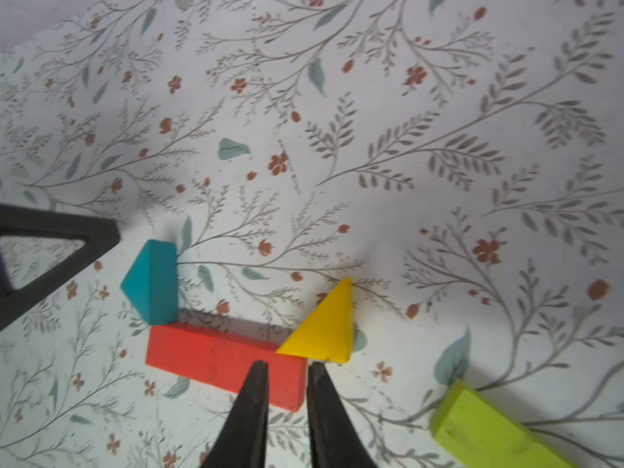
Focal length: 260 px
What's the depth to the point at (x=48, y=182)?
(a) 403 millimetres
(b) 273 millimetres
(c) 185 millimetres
b

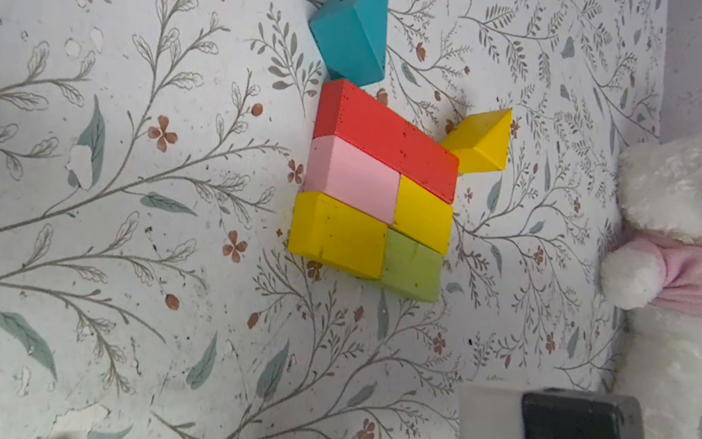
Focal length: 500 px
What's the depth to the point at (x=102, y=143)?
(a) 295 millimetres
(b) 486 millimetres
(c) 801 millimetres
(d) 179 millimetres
d

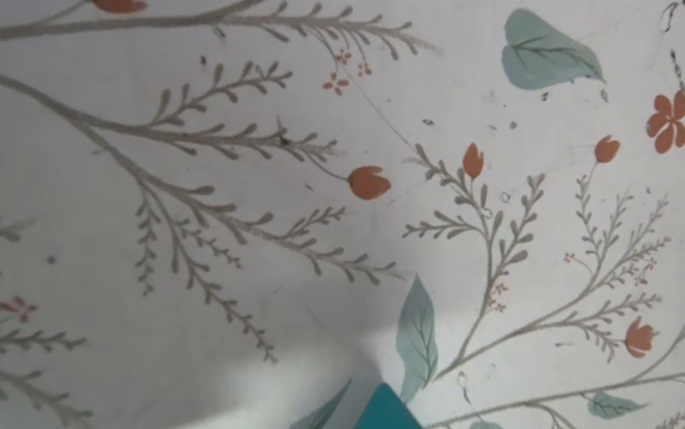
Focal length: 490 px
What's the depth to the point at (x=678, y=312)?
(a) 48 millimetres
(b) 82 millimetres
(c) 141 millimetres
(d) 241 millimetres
c

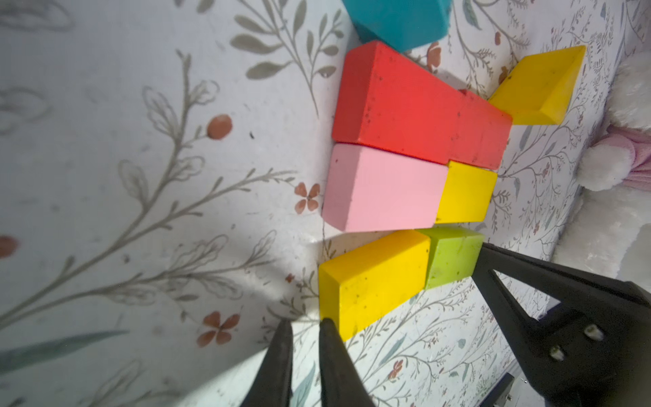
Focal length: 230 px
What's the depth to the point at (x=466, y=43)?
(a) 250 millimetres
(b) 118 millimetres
b

